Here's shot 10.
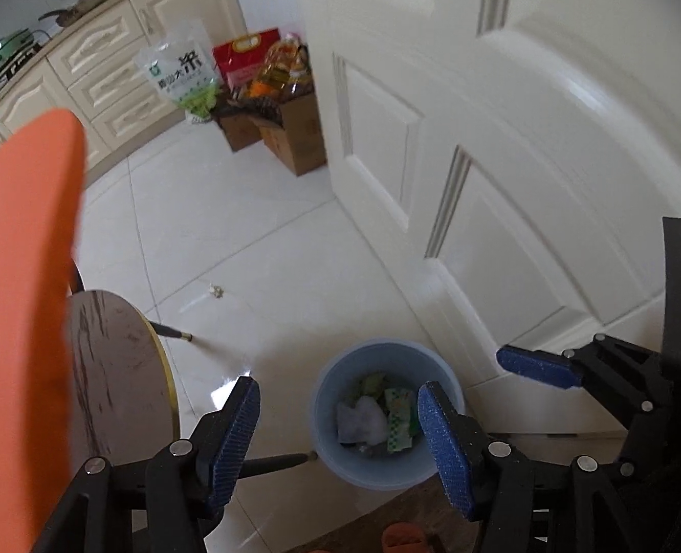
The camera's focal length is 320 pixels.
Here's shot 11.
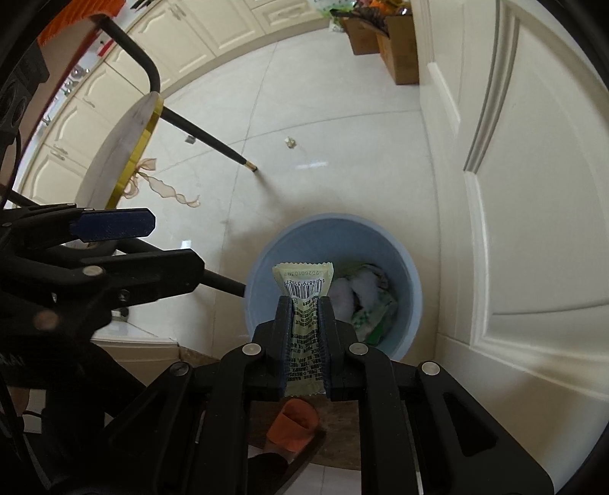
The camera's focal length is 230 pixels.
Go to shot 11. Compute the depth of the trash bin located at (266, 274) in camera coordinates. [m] That's 0.334 meters.
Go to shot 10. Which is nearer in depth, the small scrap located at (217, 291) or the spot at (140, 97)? The small scrap located at (217, 291), I think.
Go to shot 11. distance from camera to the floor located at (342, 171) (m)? 0.612 meters, roughly.
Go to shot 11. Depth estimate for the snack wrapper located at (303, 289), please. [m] About 0.127 meters from the camera.
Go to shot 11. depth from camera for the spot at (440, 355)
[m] Roughly 0.352 meters from the viewpoint.
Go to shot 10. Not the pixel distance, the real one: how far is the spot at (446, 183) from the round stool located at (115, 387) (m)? About 0.458 meters.
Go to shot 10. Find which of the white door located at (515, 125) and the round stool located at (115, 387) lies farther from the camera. It would be the round stool.
